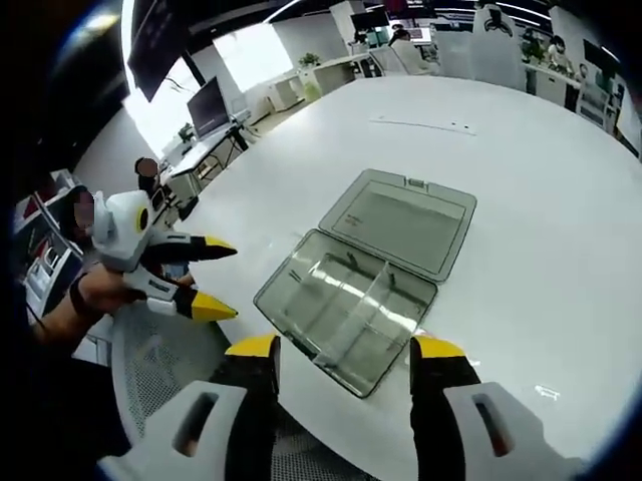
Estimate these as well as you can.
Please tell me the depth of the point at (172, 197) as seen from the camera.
2.49m or so.
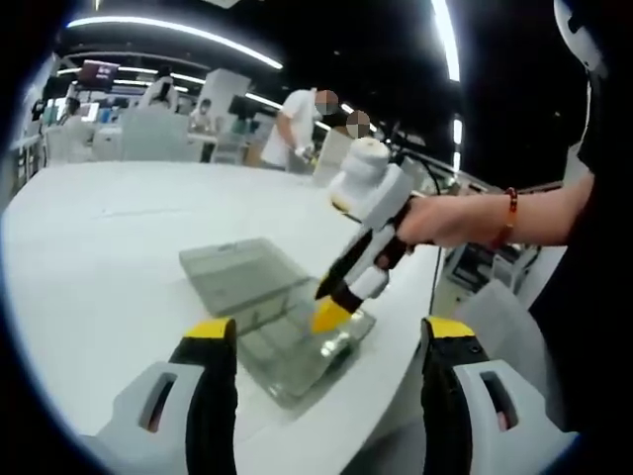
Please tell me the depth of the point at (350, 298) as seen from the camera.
0.19m or so.
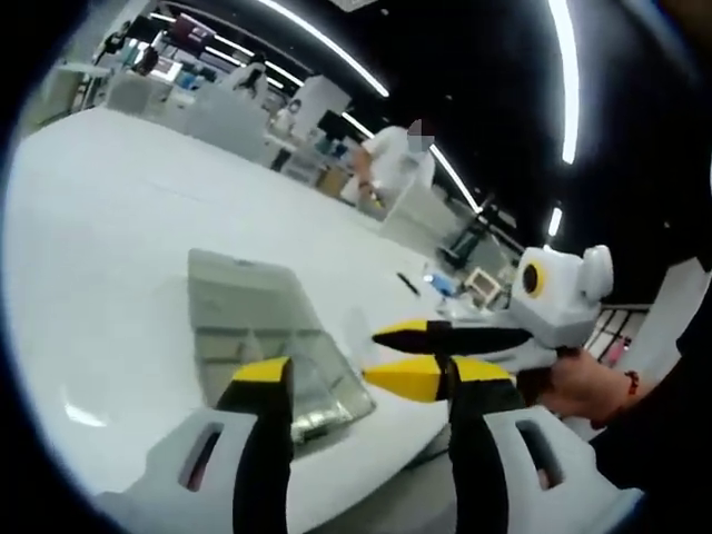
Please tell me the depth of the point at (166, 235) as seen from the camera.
0.27m or so.
